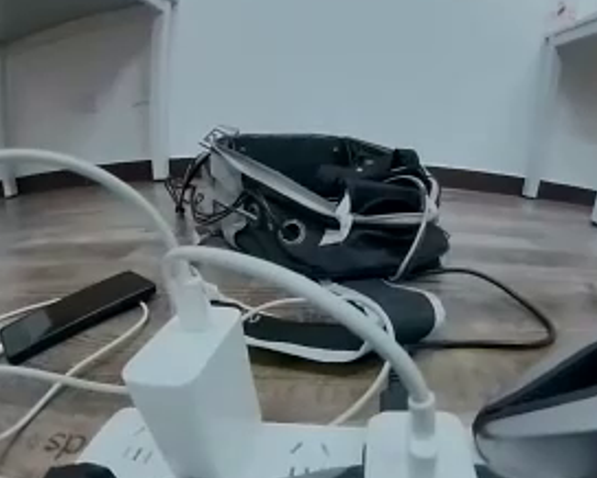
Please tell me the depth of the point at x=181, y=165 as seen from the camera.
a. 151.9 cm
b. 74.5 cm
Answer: a
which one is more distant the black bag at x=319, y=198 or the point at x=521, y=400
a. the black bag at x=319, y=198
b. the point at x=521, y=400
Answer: a
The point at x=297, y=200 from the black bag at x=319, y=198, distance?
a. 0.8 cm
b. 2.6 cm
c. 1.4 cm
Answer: b
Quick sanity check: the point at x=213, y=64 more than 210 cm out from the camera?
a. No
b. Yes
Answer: a
